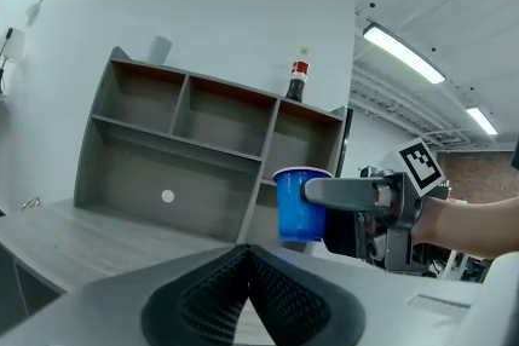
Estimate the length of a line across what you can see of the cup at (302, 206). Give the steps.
Physical size ≈ 8.2 cm
Opposite edges: (302, 167), (302, 242)
Size in the image = 242 - 167 = 75 px
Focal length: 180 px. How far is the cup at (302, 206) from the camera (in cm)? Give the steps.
Depth = focal length × physical size / size in the image = 180 × 8.2 / 75 = 19.7 cm
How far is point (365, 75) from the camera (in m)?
2.399
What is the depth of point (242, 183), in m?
0.698
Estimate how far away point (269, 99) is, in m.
0.619
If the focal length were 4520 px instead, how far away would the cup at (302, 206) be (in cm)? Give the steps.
Depth = focal length × physical size / size in the image = 4520 × 8.2 / 75 = 494.2 cm
